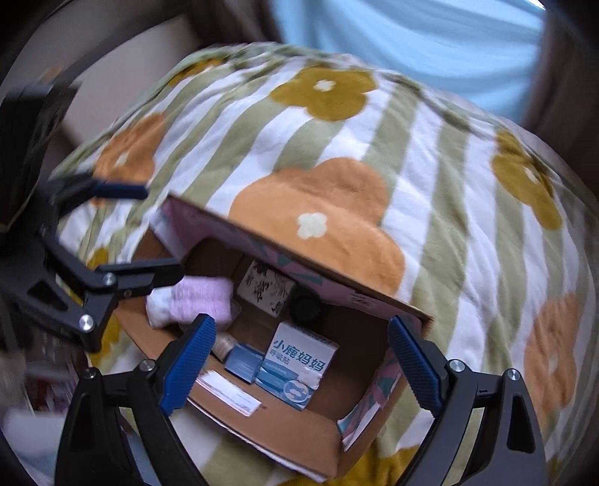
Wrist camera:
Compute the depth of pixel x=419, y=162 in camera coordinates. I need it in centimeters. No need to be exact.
36 cm
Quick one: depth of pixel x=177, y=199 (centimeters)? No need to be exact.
25 cm
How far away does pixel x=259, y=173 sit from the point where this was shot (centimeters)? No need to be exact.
39 cm
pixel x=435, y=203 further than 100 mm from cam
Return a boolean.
True
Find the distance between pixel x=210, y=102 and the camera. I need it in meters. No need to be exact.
0.44 m
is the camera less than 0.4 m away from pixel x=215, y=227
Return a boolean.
True
